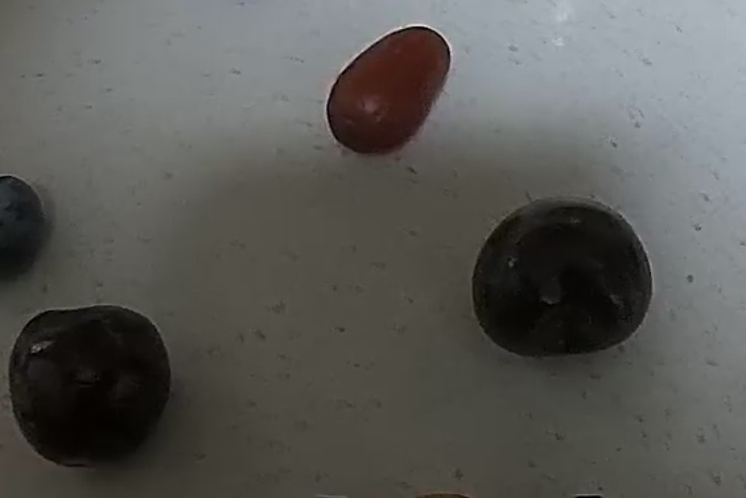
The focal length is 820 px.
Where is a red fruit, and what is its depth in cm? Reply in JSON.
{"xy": [390, 90], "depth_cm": 15.8}
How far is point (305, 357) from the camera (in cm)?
14.5
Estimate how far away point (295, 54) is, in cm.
18.1
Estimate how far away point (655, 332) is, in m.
0.147
